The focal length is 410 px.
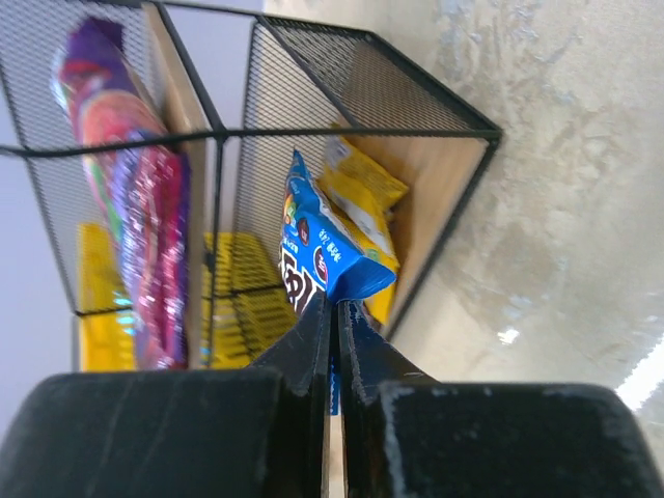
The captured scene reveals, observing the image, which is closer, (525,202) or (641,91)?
(641,91)

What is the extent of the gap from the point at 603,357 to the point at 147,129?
23.0 centimetres

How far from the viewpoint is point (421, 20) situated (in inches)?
10.70

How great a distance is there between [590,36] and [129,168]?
20.6 cm

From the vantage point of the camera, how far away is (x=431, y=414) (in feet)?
0.10

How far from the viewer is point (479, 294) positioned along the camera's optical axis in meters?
0.26

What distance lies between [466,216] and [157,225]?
183mm

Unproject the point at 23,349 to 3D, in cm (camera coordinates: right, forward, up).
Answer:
(-49.1, 62.4, -14.5)

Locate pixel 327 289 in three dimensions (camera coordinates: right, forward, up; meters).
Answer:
(-0.004, 0.136, -0.012)

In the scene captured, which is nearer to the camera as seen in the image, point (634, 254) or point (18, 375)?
point (634, 254)

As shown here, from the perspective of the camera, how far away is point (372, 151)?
1.035 feet

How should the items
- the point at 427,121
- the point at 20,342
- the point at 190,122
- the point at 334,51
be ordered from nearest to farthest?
the point at 190,122
the point at 427,121
the point at 334,51
the point at 20,342

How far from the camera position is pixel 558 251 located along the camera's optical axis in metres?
0.21

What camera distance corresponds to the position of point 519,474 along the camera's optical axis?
2.9 cm

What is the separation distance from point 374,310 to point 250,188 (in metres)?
0.38

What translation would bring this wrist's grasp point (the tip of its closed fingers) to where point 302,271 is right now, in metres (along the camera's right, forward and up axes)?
(-0.013, 0.006, 0.012)

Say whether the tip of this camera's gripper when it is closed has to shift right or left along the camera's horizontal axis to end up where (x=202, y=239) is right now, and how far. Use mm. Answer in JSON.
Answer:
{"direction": "left", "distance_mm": 59}

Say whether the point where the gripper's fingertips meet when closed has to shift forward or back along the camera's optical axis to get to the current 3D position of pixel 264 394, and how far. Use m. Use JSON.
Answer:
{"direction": "back", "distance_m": 0.114}

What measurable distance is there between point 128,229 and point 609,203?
0.21 meters

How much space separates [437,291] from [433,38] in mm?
170

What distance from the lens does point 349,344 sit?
97mm

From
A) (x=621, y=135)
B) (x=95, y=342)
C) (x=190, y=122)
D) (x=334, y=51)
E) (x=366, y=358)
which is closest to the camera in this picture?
(x=366, y=358)

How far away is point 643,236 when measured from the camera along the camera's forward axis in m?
0.17

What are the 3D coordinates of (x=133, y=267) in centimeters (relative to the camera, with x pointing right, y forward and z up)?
(-9.5, 18.6, -0.5)

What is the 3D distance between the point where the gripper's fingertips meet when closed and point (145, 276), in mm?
96

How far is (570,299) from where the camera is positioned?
8.14 inches

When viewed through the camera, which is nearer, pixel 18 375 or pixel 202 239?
pixel 202 239
